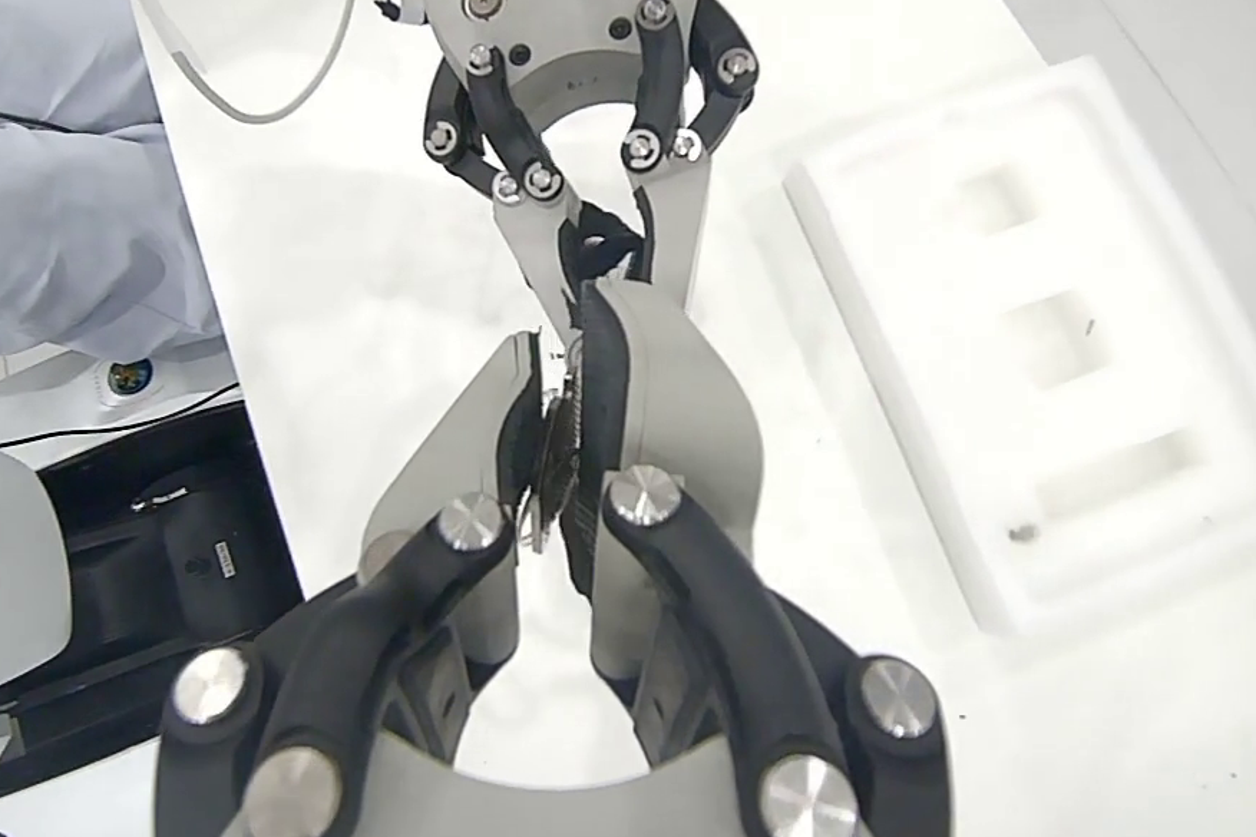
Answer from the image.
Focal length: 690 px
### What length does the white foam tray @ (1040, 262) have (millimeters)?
My estimate is 306 millimeters.

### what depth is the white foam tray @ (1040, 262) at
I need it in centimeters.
About 40.3 centimeters.

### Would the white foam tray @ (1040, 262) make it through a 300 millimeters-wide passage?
Yep.

